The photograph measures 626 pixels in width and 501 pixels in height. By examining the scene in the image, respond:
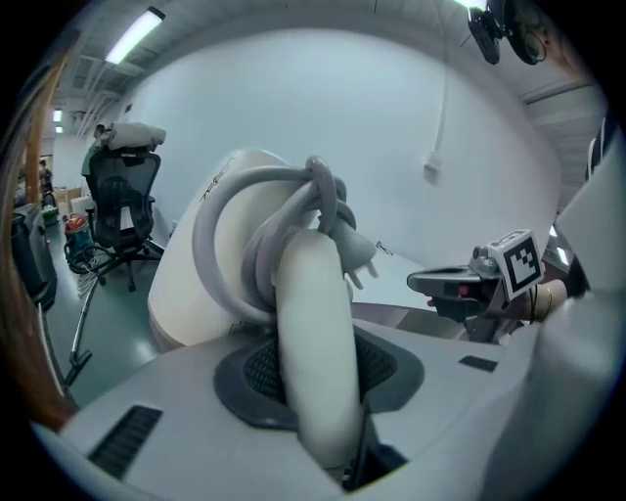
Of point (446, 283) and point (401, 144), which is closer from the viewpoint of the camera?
point (446, 283)

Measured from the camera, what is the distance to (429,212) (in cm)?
71.9

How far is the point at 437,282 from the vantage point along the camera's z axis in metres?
0.168

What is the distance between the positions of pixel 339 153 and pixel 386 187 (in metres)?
0.311

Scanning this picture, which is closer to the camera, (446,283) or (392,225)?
(446,283)

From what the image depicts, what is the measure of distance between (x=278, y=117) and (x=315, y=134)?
0.814 ft

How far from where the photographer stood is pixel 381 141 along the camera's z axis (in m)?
0.641

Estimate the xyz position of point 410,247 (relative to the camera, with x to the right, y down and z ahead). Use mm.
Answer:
(586, -12, 802)

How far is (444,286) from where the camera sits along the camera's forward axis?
16.0 centimetres

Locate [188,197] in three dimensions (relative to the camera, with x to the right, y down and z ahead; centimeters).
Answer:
(-95.6, -39.7, 89.6)

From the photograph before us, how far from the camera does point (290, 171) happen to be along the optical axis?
0.250 ft

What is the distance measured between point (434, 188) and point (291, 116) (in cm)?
90.2

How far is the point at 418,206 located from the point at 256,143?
1.003 m

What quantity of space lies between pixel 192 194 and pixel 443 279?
137.8 centimetres

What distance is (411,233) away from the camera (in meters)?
0.776

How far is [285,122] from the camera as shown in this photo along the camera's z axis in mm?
672

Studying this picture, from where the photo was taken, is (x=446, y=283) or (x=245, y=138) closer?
(x=446, y=283)

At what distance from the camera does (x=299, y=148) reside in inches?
28.08

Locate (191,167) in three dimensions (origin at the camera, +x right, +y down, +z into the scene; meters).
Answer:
(-0.898, -0.598, 0.819)

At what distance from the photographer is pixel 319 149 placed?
0.703m

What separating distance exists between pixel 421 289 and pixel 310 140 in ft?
2.749
